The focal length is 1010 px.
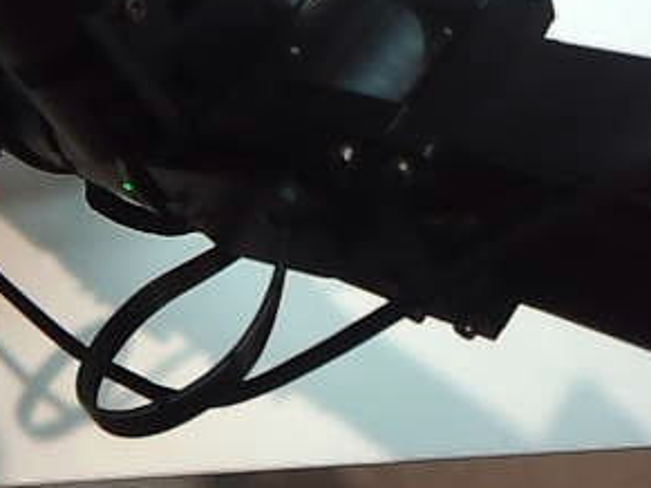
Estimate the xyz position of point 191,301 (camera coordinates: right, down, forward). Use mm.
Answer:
(-56, 24, 422)

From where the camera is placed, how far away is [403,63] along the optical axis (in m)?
0.210

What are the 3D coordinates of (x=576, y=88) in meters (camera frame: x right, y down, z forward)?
(0.048, -0.030, 0.199)

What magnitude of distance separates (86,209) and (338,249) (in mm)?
234

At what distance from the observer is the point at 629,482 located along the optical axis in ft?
4.099

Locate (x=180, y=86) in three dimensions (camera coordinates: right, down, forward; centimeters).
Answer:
(-3.3, -3.6, 22.9)

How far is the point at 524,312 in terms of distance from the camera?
463 mm

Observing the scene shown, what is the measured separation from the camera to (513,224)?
0.194 m

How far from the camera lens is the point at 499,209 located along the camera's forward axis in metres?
0.195

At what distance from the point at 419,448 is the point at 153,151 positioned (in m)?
0.241

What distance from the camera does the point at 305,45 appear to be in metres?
0.227

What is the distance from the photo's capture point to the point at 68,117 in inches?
9.19

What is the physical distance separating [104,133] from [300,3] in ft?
0.194

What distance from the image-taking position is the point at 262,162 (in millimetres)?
213

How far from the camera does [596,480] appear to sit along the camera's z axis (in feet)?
4.064

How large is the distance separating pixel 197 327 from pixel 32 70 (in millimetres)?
209

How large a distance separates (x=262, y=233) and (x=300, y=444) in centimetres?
22.0

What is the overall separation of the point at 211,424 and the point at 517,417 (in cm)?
13.2
